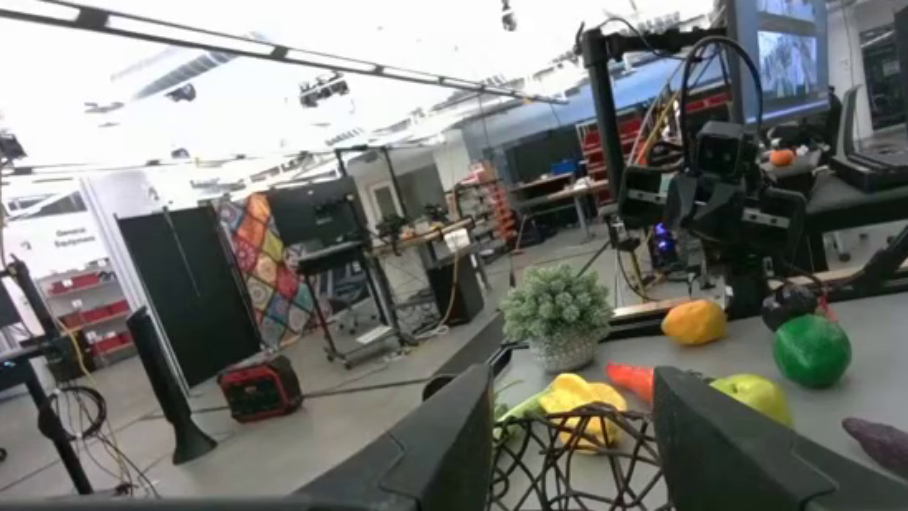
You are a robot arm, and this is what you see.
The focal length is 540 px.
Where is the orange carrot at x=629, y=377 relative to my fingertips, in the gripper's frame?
0.08 m to the right, then 0.19 m down, then 0.34 m forward.
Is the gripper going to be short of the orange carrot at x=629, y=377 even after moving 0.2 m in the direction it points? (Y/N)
Y.
